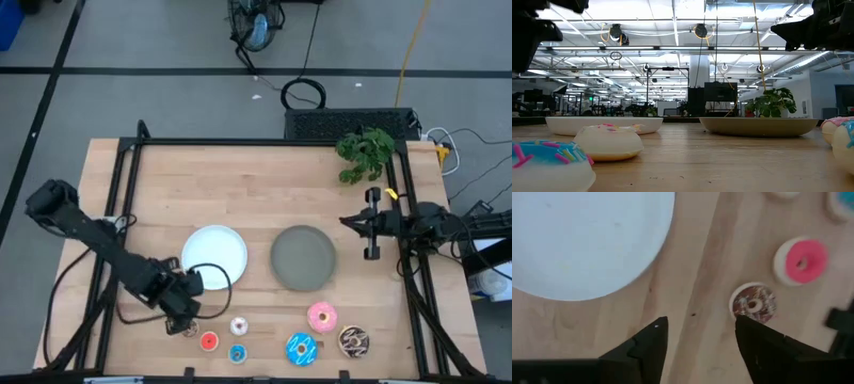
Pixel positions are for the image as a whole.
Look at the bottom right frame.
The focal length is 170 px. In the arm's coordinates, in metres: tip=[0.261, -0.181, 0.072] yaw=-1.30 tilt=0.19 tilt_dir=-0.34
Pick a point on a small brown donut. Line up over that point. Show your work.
Small brown donut: pixel (753, 303)
Going straight down, the gripper lands at: (685, 291)
Gap right in the picture ≈ 0.080 m
Gap up in the picture ≈ -0.015 m
Picture right, in the arm's axes = (cos(yaw), sin(yaw)) = (cos(-1.30), sin(-1.30)) = (0.267, -0.964)
Picture up, in the arm's axes = (-sin(yaw), cos(yaw)) = (0.964, 0.267)
Move = gap right × picture right + gap up × picture up = 0.080 × (0.267, -0.964) + (-0.015) × (0.964, 0.267) = (0.007, -0.081) m
Goal = tip + move = (0.261, -0.181) + (0.007, -0.081) = (0.268, -0.262) m
Distance to move = √(0.007² + (-0.081)²) = 0.081 m
Lined up to begin with (within 0.02 m)? 0.081 ≥ 0.02, so no
